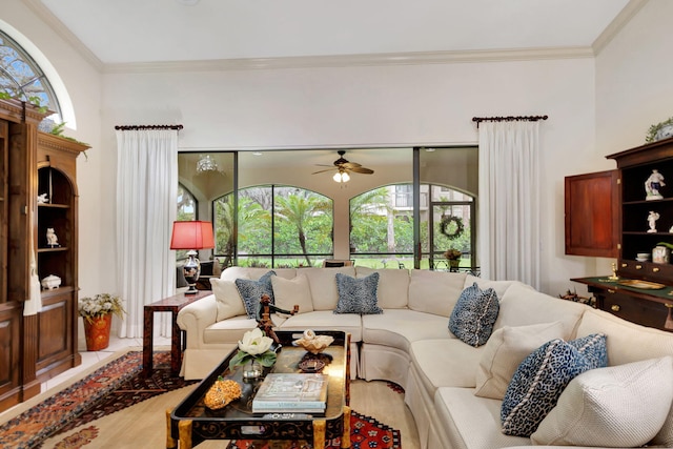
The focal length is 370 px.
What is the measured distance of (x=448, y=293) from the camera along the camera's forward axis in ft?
11.4

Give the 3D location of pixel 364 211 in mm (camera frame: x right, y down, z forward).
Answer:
(591, -267, 7754)

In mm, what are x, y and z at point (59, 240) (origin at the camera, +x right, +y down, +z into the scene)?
(-2652, 151, 3502)

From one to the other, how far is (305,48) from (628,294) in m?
3.73

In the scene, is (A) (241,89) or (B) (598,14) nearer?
(B) (598,14)

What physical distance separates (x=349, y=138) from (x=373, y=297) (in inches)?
72.2

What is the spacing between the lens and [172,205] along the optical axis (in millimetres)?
4270

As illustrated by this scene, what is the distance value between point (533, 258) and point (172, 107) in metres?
4.46

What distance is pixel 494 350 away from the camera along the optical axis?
5.57ft

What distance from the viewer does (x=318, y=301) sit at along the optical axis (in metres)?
3.69

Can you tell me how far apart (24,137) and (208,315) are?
1937mm

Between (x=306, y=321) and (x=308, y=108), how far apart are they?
2.42 meters

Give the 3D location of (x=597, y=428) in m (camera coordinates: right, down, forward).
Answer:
(0.78, 0.61, 1.10)

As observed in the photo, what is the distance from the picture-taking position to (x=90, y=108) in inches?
165

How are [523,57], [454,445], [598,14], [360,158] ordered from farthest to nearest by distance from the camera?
[360,158] > [523,57] > [598,14] > [454,445]

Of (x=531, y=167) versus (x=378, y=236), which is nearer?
(x=531, y=167)

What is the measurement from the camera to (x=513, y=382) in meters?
1.45

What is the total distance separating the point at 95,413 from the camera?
2.54 meters

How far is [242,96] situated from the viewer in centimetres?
429

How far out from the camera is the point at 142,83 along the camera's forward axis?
436 centimetres

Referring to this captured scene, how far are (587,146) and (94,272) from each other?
574cm

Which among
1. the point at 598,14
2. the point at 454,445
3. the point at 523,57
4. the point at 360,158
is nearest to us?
the point at 454,445

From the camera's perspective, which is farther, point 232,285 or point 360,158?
point 360,158
